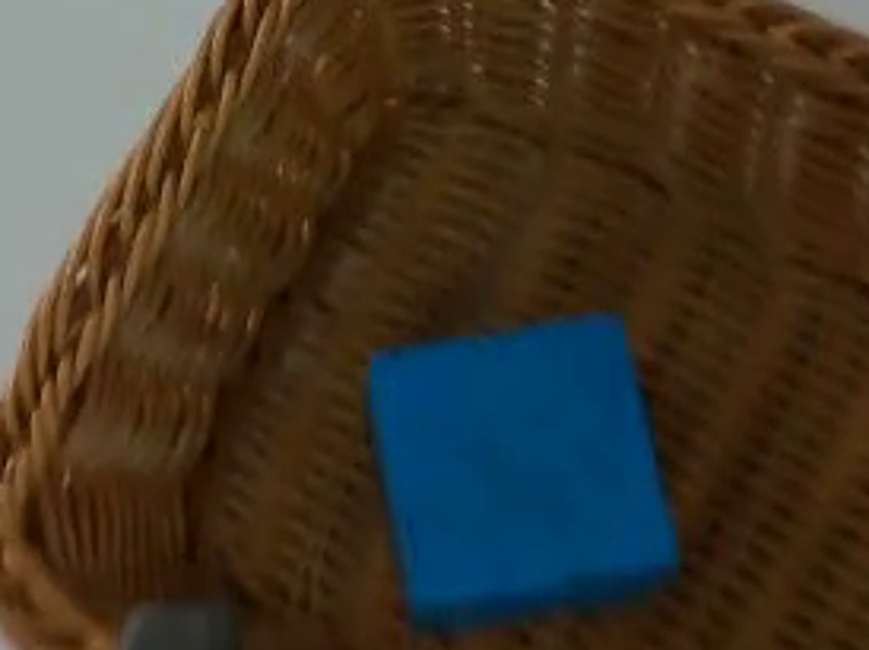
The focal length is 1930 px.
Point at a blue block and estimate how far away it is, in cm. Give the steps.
Pixel: (512, 435)
Endpoints: (388, 498), (653, 446)
Apparent span = sqrt((653 - 388)**2 + (498 - 446)**2) = 270 px
True span ~ 5.0 cm
Distance from the camera = focal length * true span / apparent span = 1930 * 5.0 / 270 = 35.7 cm
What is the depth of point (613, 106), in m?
0.431
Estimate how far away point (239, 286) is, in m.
0.423
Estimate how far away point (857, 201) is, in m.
0.415
